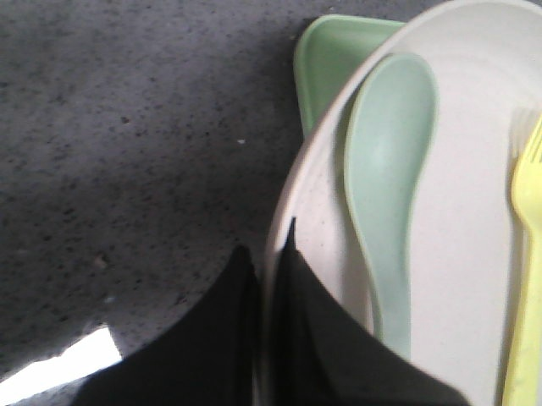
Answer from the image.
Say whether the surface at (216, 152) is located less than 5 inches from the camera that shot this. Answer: no
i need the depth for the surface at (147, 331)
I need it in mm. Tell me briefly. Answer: The distance from the camera to the surface at (147, 331) is 192 millimetres.
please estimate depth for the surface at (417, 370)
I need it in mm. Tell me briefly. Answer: Looking through the camera, the surface at (417, 370) is about 68 millimetres away.
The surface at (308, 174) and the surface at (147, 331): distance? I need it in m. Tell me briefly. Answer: The distance of the surface at (308, 174) from the surface at (147, 331) is about 0.111 metres.
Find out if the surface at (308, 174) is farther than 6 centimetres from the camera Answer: yes
